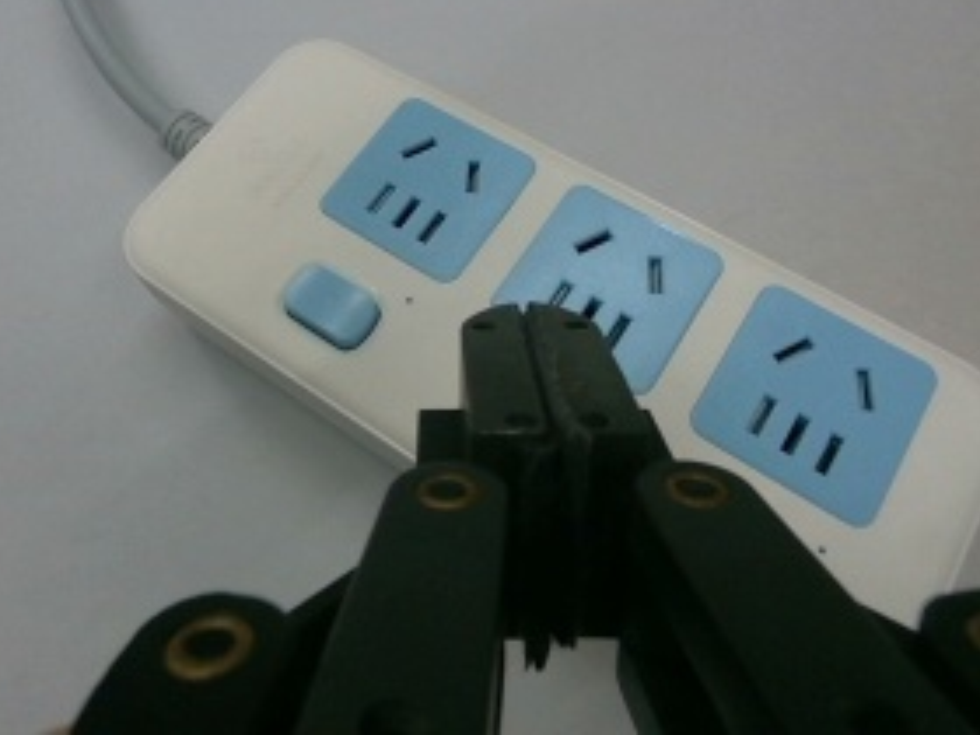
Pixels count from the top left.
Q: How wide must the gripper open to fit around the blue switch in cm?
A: 1.2 centimeters.
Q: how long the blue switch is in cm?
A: 1.8 centimeters.
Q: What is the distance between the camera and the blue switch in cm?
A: 14.6 centimeters.
